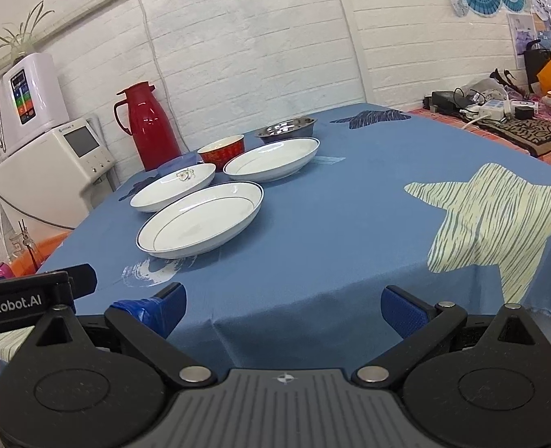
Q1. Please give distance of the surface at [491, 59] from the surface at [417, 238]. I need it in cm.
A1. Approximately 128.3 cm.

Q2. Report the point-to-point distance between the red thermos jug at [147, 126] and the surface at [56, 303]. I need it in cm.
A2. Approximately 91.3 cm.

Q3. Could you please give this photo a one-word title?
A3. Tableware

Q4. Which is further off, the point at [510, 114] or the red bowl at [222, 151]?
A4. The point at [510, 114].

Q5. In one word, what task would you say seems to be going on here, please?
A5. Tidying

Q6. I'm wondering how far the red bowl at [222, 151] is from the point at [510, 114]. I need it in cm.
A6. Approximately 88.2 cm.

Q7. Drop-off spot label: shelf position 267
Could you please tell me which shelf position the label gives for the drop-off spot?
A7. Shelf position 267

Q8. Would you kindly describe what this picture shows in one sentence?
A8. A black gripper with blue pads is in front of a table with a blue patterned cloth, on which there are white oval dishes, bowls and a red jug, with a white brick wall behind.

